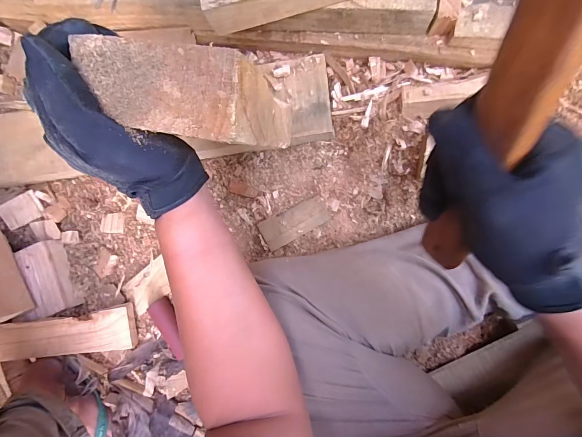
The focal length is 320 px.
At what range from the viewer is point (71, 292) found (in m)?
0.576

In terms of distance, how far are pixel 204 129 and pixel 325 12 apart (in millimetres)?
321

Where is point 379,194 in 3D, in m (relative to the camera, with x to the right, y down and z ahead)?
(0.137, -0.037, 0.494)

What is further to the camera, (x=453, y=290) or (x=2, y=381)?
(x=2, y=381)

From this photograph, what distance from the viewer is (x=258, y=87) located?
0.262m

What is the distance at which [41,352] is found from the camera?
53.2 cm

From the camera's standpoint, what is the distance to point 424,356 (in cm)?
50.5

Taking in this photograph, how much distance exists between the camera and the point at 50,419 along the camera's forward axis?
1.448ft

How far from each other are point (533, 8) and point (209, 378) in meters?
0.326

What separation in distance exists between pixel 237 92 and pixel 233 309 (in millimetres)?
183

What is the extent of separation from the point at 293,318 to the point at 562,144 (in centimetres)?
28.1

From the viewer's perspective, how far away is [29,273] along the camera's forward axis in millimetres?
563

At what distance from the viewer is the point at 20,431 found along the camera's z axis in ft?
1.323

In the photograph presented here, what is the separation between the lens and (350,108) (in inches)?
19.44

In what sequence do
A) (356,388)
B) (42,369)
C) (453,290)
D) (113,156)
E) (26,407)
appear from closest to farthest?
(113,156) → (356,388) → (453,290) → (26,407) → (42,369)

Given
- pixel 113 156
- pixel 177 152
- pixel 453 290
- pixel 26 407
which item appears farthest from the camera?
pixel 26 407

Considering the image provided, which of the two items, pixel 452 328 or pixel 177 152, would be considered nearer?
pixel 177 152

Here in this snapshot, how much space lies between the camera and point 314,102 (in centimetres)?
48.0

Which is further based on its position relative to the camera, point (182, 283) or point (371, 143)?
point (371, 143)

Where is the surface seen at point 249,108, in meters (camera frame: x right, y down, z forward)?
(-0.032, -0.084, 0.248)

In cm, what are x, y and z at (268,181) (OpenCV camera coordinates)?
(-3.7, -6.2, 54.1)

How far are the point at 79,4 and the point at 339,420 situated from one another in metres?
0.661

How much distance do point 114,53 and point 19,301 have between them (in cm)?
53.4
